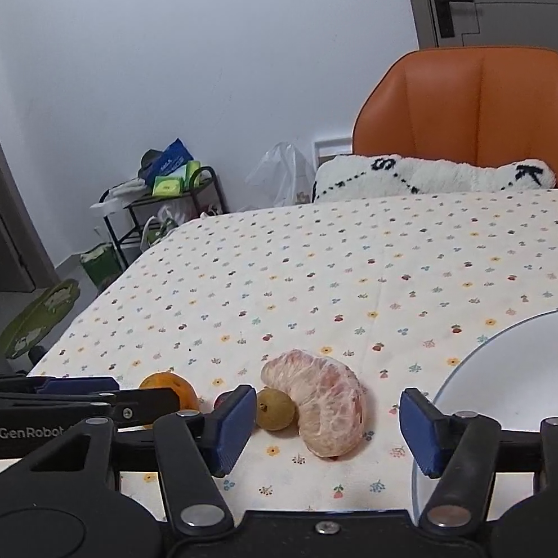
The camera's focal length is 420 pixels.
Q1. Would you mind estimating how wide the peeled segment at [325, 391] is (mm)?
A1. Something like 39 mm.

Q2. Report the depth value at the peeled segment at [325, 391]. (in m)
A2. It's roughly 0.24 m from the lens.

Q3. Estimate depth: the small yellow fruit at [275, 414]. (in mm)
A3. 231 mm from the camera.

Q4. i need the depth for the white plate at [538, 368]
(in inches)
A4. The white plate at [538, 368] sits about 8 in away.

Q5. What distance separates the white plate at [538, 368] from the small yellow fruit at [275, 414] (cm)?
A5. 15 cm

